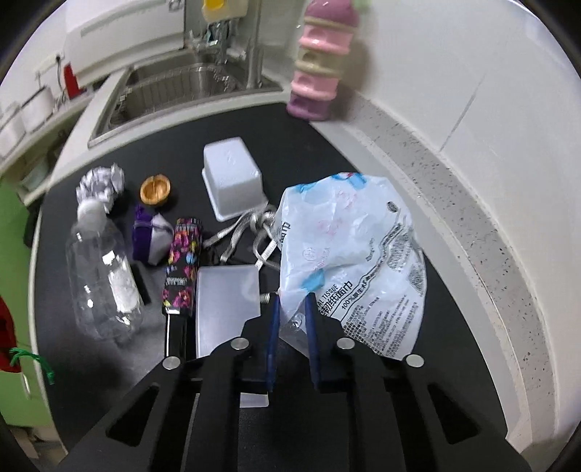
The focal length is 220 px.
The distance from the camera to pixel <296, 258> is 120 mm.
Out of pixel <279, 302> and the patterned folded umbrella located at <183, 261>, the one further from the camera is the patterned folded umbrella located at <183, 261>.
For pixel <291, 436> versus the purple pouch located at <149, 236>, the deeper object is the purple pouch located at <149, 236>.
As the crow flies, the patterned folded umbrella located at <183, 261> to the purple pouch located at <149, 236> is 38 mm.
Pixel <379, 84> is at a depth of 248 mm.
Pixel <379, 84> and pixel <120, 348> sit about 439 mm from each other.
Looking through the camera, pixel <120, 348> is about 128 mm away.
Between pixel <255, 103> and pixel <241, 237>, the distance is 275 mm.
